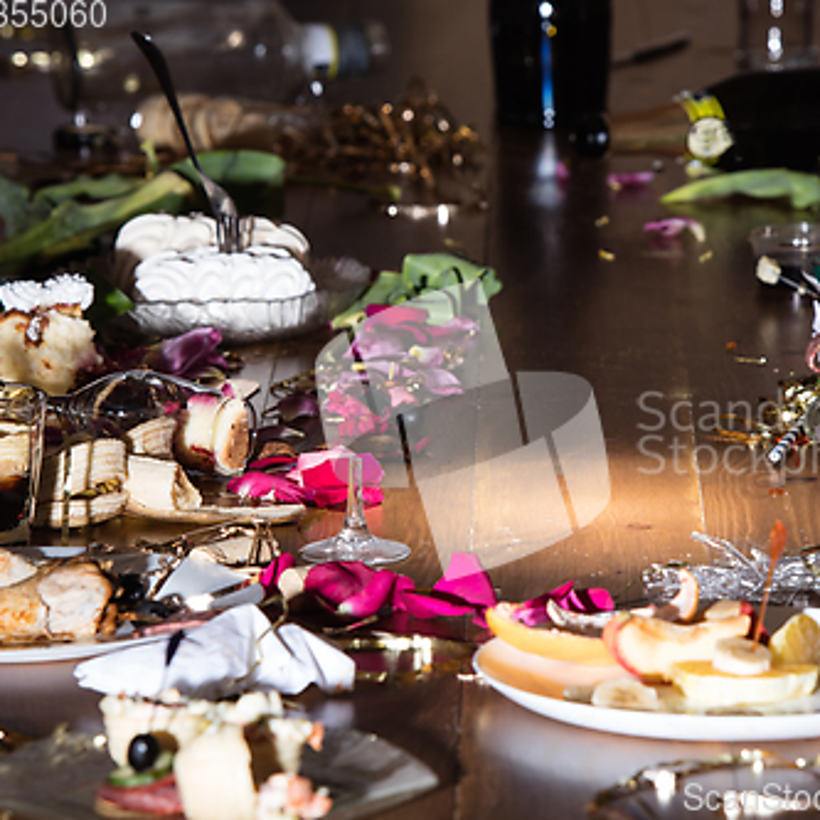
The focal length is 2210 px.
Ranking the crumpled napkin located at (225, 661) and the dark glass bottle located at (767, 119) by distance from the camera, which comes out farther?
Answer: dark glass bottle
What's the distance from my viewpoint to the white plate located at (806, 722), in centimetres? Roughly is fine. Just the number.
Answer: 96
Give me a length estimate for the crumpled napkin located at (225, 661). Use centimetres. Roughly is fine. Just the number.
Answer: 13
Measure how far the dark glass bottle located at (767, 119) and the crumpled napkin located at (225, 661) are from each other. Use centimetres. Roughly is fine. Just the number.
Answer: 126
